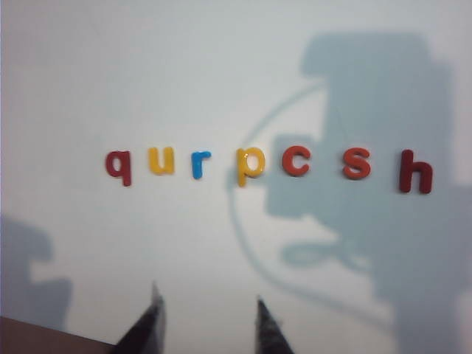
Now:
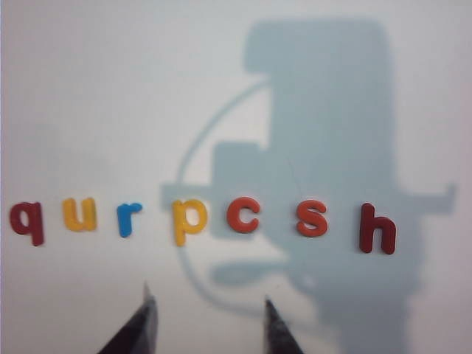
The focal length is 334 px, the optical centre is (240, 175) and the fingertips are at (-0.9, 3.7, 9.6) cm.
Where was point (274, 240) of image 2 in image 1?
[323, 182]
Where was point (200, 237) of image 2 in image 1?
[258, 180]
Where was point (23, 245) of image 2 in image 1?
[116, 186]
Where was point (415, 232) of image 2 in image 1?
[451, 175]
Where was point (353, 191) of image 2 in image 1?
[395, 139]
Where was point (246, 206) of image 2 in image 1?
[298, 153]
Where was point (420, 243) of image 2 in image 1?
[455, 184]
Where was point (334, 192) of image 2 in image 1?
[377, 140]
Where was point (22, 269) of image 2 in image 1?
[113, 206]
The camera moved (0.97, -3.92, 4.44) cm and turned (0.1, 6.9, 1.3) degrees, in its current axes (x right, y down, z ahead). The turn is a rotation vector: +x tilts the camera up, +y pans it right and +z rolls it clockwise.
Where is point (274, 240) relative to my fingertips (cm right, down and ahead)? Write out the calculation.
Same point in image 1: (323, 182)
Lens distortion: small
With the camera's turn undone = (323, 182) rotated by (-0.1, -6.9, -1.3) degrees = (281, 181)
Disparity in y = 181 - 240 = -59 px
Pixels from centre = 181 - 175 = 6 px
Depth = (focal length · move down - pixels from centre · move ahead) / disparity = (334 · (-3.92) - 6 · 4.44) / (-59) = (-1309.28 - 26.64) / (-59) = -1335.92 / (-59) = 22.6 cm
Right of the camera = (x - centre x) · depth / focal length = (274 - 240) · 22.6 / 334 = 2.3 cm
Down from the camera = (y - centre y) · depth / focal length = (240 - 175) · 22.6 / 334 = 4.4 cm
From the fingertips = (right, down, depth) - fingertips = (2.3, 4.4, 22.6) - (-0.9, 3.7, 9.6) = (3.2, 0.7, 13.0) cm
Is that point where the fingertips would close? no
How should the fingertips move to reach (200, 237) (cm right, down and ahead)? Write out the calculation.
Same point in image 1: (258, 180)
Lens distortion: small
With the camera's turn undone = (258, 180) rotated by (-0.1, -6.9, -1.3) degrees = (218, 181)
Disparity in y = 181 - 237 = -56 px
Pixels from centre = 181 - 175 = 6 px
Depth = (focal length · move down - pixels from centre · move ahead) / disparity = (334 · (-3.92) - 6 · 4.44) / (-56) = (-1309.28 - 26.64) / (-56) = -1335.92 / (-56) = 23.9 cm
Right of the camera = (x - centre x) · depth / focal length = (200 - 240) · 23.9 / 334 = -2.9 cm
Down from the camera = (y - centre y) · depth / focal length = (237 - 175) · 23.9 / 334 = 4.4 cm
From the fingertips = (right, down, depth) - fingertips = (-2.9, 4.4, 23.9) - (-0.9, 3.7, 9.6) = (-2.0, 0.7, 14.3) cm
Is that point where the fingertips would close? no
